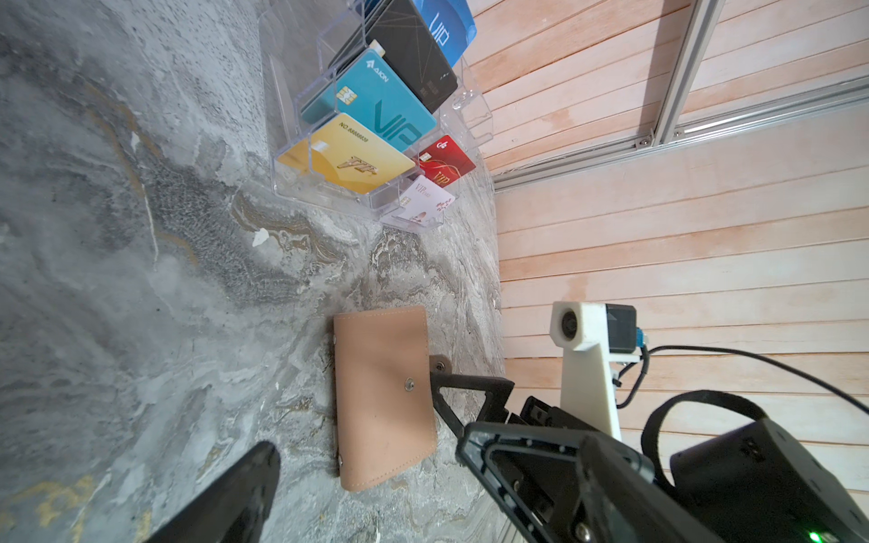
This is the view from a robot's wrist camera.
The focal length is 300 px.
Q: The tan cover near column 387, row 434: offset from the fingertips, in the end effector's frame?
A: 24 millimetres to the left, 95 millimetres down, 82 millimetres forward
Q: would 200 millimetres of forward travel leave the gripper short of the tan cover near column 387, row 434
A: no
